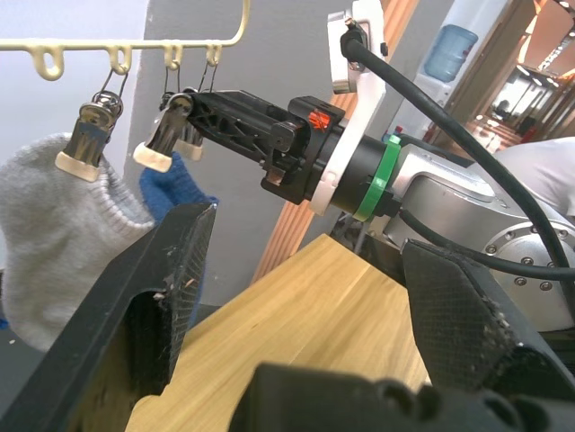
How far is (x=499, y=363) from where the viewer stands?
6.3 centimetres

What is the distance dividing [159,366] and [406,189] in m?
0.157

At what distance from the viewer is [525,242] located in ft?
0.575

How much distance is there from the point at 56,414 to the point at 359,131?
16.9 centimetres

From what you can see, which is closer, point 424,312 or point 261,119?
point 424,312

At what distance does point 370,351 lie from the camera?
42.5 centimetres

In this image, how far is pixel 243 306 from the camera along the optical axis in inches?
17.43

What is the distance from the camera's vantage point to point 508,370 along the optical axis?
0.062 m

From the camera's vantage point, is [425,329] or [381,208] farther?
[381,208]

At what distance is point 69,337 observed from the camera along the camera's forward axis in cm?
5.4

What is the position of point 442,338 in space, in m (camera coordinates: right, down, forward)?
(0.035, 0.028, 0.080)

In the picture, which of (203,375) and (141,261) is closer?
(141,261)

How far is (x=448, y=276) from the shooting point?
8.0cm

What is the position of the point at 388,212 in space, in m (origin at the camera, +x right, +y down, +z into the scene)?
(0.054, -0.001, 0.194)

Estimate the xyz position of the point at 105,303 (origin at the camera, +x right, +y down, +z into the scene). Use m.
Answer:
(-0.031, 0.015, 0.059)

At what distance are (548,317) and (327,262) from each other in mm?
374

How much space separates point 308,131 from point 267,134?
23 millimetres

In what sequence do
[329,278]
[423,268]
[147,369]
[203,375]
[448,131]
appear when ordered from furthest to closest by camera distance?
[329,278], [203,375], [448,131], [423,268], [147,369]

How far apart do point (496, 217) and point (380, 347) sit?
0.984 feet

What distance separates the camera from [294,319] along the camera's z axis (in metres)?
0.442

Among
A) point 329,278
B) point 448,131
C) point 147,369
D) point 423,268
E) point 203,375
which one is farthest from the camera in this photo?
point 329,278

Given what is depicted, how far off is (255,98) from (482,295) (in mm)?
160

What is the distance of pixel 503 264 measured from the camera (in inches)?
6.59
